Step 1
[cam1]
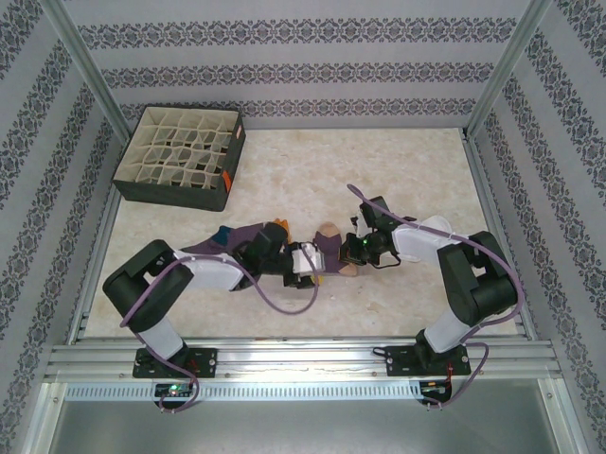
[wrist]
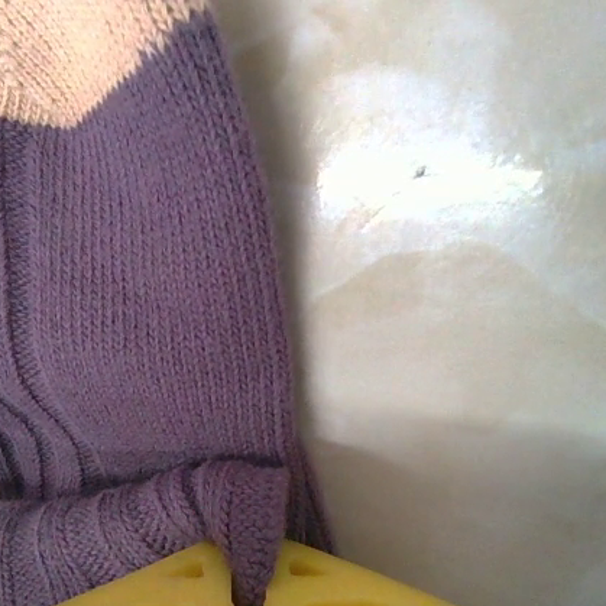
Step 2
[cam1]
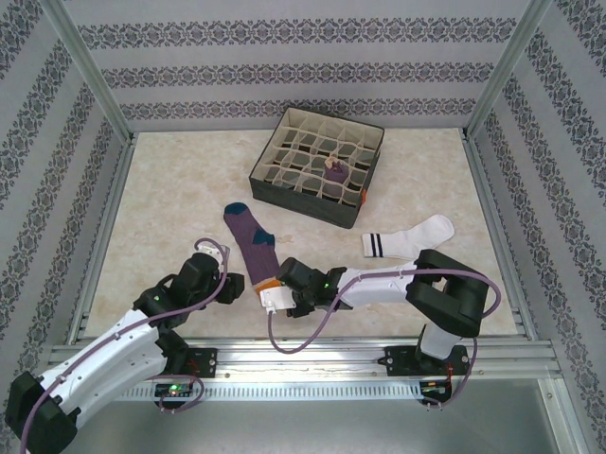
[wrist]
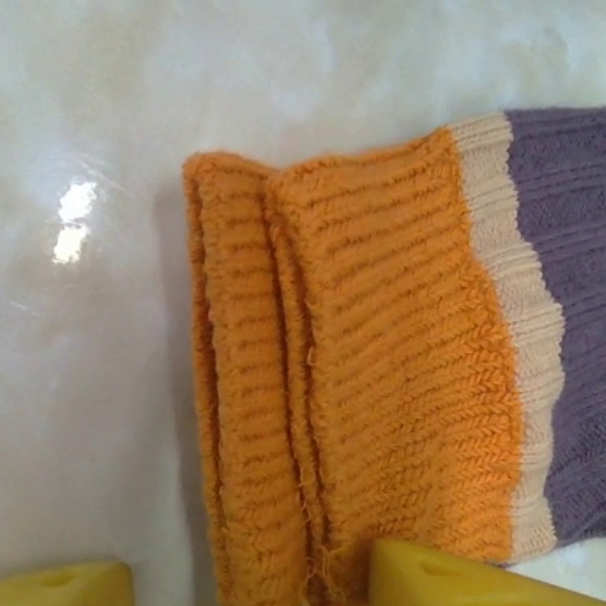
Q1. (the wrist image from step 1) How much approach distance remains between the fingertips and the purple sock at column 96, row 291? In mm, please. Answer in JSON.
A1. {"estimate_mm": 17}

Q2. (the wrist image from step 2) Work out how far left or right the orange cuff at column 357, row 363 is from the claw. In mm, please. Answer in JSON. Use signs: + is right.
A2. {"right_mm": 17}

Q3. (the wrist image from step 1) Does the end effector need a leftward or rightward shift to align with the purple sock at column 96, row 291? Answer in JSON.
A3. {"estimate": "left"}

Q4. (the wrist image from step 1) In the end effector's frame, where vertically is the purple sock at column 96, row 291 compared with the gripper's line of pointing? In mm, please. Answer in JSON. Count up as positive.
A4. {"up_mm": 42}

